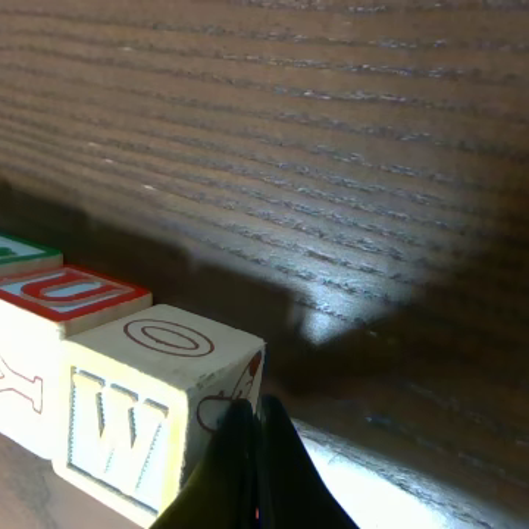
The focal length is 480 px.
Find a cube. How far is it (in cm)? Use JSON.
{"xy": [156, 369], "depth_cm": 8.3}
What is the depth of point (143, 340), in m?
0.092
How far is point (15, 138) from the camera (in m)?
0.128
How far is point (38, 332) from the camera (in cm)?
9.2
